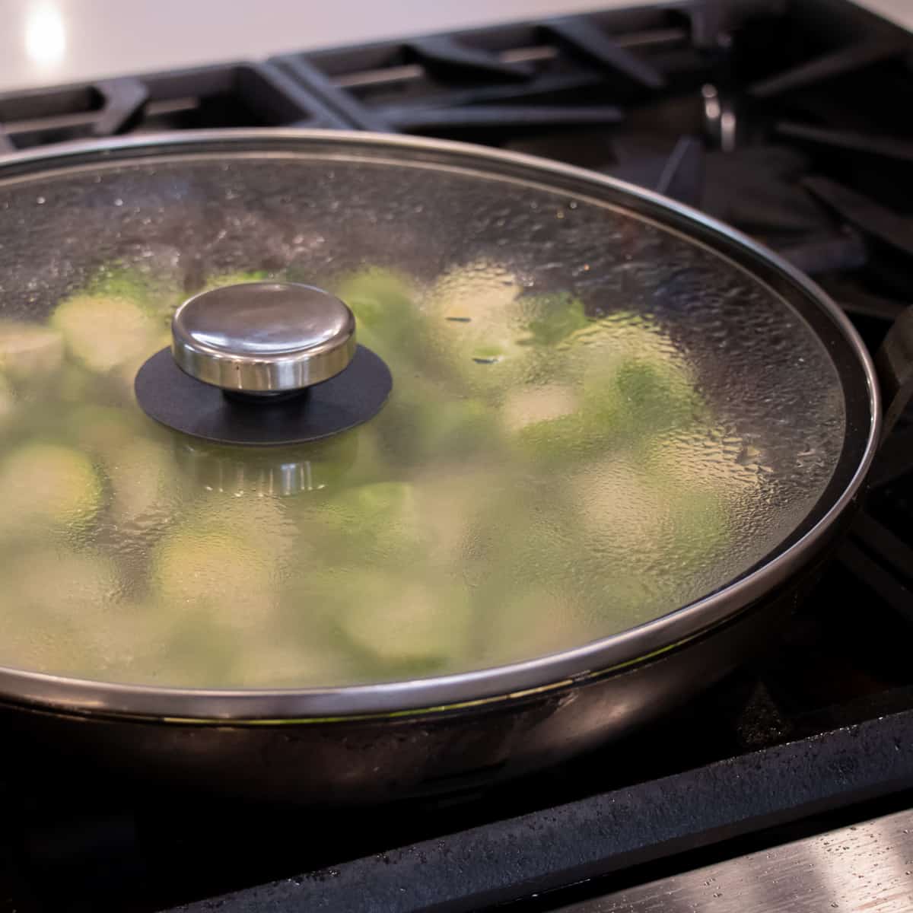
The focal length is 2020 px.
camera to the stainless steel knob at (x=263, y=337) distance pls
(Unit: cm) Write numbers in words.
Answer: fifty-four centimetres
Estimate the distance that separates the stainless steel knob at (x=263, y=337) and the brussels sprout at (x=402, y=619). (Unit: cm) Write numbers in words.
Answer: ten centimetres
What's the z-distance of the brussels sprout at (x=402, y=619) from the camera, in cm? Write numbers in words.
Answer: forty-nine centimetres
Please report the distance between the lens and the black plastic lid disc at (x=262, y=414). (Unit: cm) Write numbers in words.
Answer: fifty-five centimetres
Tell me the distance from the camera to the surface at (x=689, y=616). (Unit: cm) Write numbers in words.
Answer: forty-seven centimetres
